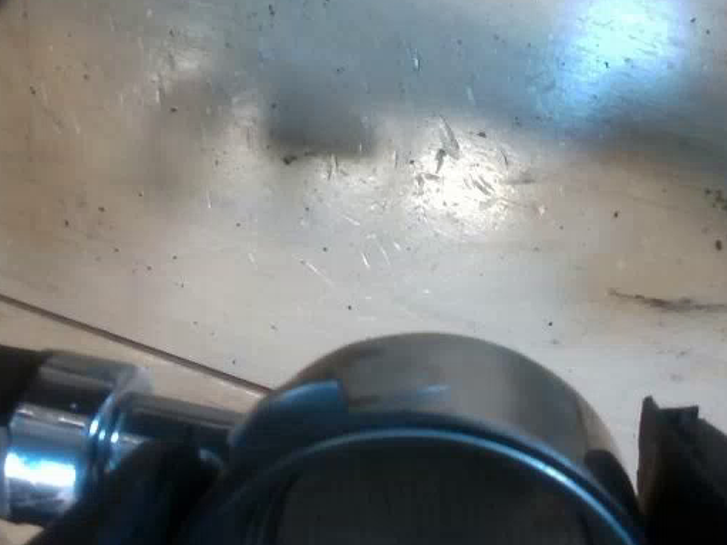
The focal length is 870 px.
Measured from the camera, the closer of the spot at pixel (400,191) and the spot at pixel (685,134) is the spot at pixel (685,134).
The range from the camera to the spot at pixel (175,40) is 27.1 centimeters.
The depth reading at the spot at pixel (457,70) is 23.9 centimeters.
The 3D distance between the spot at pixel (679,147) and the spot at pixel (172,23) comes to 15.2 centimeters.
